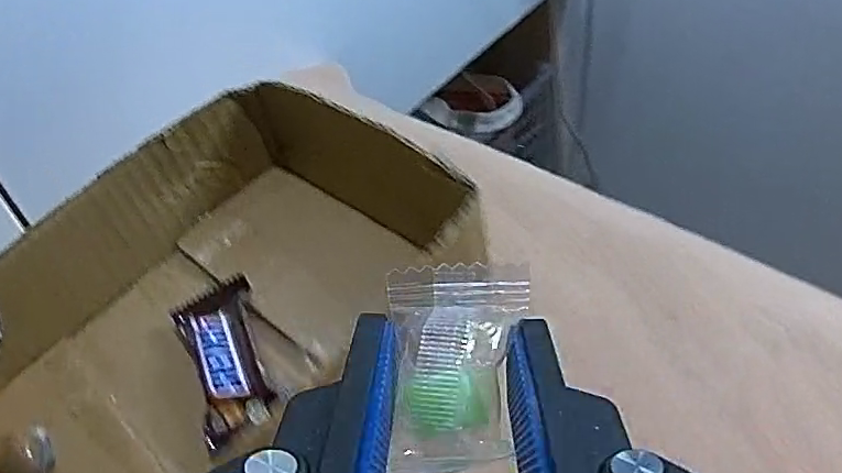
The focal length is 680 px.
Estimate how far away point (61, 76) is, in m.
0.353
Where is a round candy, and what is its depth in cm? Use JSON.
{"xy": [18, 460], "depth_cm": 24.1}
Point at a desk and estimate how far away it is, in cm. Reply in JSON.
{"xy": [823, 383], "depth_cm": 24.3}
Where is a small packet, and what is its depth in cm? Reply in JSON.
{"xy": [447, 383], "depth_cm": 10.9}
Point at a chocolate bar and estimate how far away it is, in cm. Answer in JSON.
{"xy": [220, 359], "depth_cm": 27.2}
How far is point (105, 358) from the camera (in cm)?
30.1
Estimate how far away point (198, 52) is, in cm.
42.8
